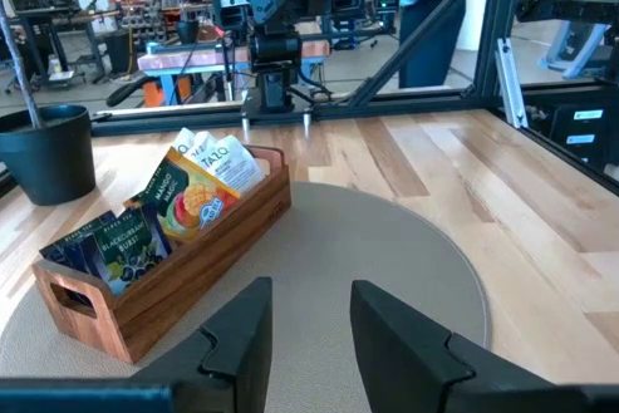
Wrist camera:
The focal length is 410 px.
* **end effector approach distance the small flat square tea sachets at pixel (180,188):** 24.4 cm
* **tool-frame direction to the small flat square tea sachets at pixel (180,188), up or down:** down
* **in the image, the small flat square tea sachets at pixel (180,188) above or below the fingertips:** above
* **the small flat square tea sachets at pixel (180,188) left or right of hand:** left
